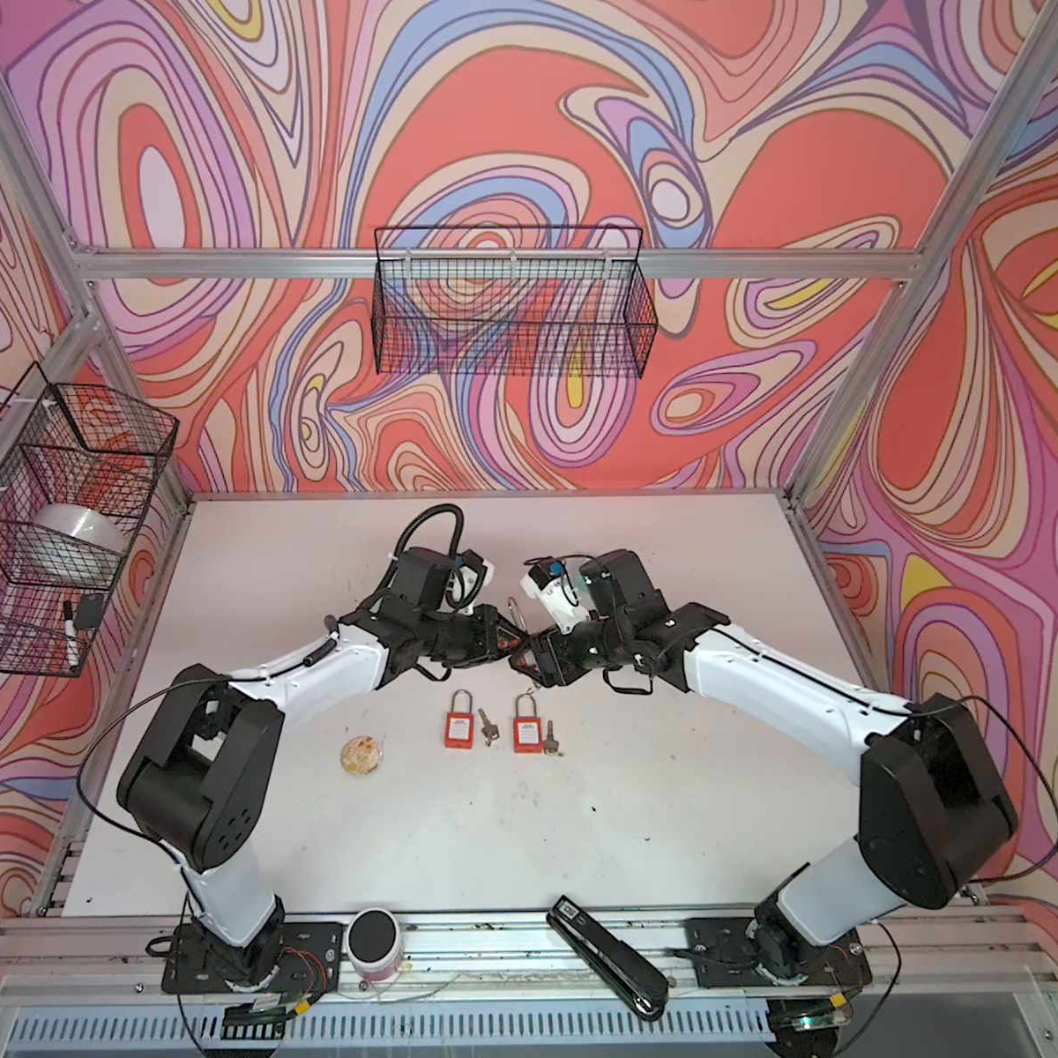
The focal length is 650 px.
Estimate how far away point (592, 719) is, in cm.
94.4
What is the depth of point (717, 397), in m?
1.142
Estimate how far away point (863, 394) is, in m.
1.093
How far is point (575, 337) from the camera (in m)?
1.051
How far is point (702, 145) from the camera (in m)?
0.847
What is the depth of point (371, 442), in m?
1.188
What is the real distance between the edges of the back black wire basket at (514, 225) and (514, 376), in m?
0.238
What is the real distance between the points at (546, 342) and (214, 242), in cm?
51.7
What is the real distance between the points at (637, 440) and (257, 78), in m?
0.793
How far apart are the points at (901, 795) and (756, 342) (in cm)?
82.7
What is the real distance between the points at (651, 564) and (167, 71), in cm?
97.6
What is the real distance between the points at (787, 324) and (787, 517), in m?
0.374
